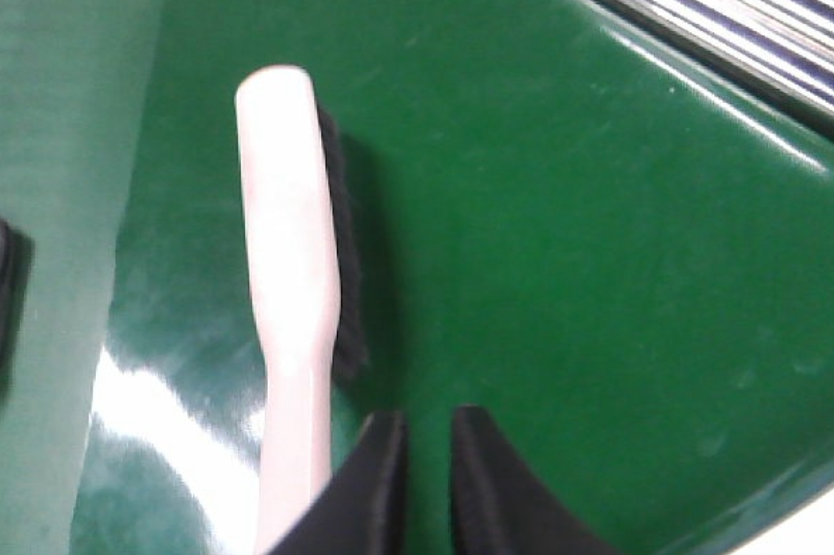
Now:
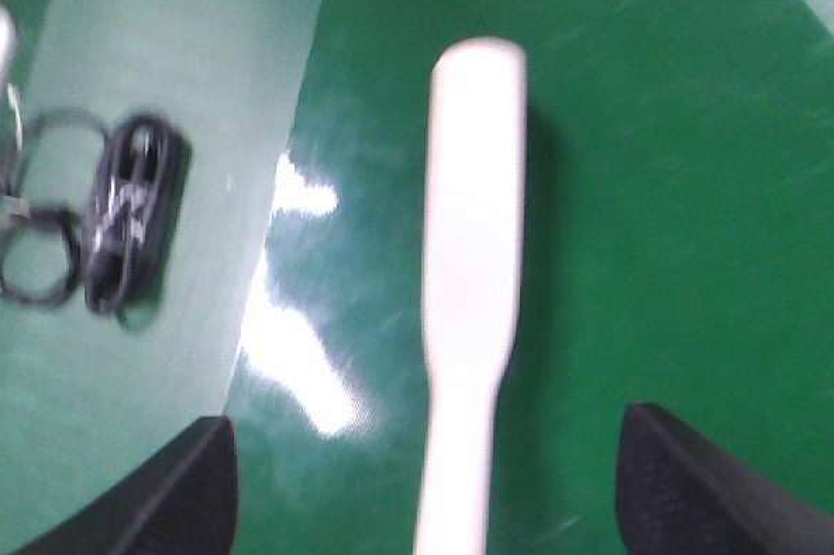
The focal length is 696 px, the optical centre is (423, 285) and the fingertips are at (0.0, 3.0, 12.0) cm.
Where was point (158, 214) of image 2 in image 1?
out of view
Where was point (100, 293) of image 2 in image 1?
out of view
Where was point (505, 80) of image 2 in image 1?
[295, 89]
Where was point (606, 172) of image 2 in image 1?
[423, 172]
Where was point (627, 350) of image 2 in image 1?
[475, 315]
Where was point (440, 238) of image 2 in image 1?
[255, 231]
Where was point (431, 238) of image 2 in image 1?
[247, 234]
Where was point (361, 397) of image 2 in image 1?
[222, 433]
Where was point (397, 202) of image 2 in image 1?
[234, 244]
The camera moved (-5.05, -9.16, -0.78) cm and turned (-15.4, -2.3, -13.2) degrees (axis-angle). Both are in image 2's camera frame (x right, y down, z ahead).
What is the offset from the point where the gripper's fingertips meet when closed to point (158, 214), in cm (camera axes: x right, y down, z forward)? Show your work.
In image 1: out of view, so can't triangulate
Estimated depth ≈ 34.5 cm
Right of the camera = (x - centre x) × depth / focal length = (158 - 423) × 34.5 / 696 = -13.1 cm
Down from the camera = (y - centre y) × depth / focal length = (214 - 285) × 34.5 / 696 = -3.5 cm
Offset = (right, down, depth) - fingertips = (-13.1, -3.5, 34.5) - (0.0, 3.0, 12.0) = (-13.1, -6.5, 22.5) cm
Between the fingers? no
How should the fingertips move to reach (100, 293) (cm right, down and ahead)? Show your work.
In image 1: out of view, so can't triangulate
Estimated depth ≈ 33.9 cm
Right of the camera = (x - centre x) × depth / focal length = (100 - 423) × 33.9 / 696 = -15.7 cm
Down from the camera = (y - centre y) × depth / focal length = (293 - 285) × 33.9 / 696 = 0.4 cm
Offset = (right, down, depth) - fingertips = (-15.7, 0.4, 33.9) - (0.0, 3.0, 12.0) = (-15.7, -2.6, 21.9) cm
Between the fingers? no
